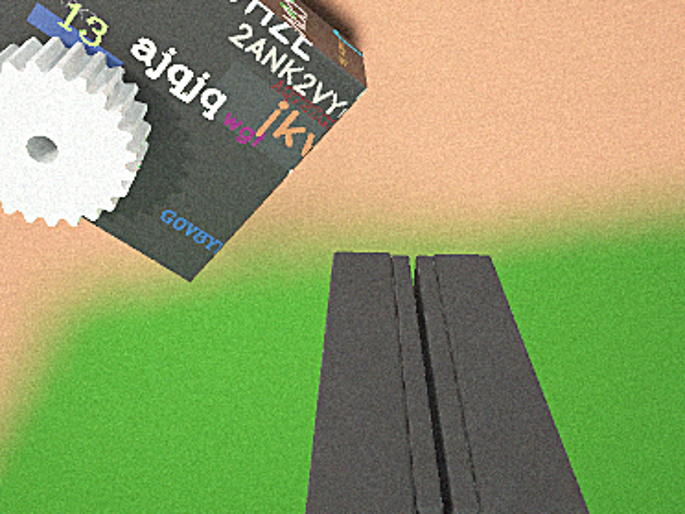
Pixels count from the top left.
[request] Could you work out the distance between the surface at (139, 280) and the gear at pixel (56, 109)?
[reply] 12 cm
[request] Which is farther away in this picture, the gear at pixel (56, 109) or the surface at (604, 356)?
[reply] the surface at (604, 356)
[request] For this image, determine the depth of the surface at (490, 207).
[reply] 30 cm
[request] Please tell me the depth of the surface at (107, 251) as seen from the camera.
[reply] 30 cm
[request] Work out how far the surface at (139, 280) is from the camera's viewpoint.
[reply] 31 cm
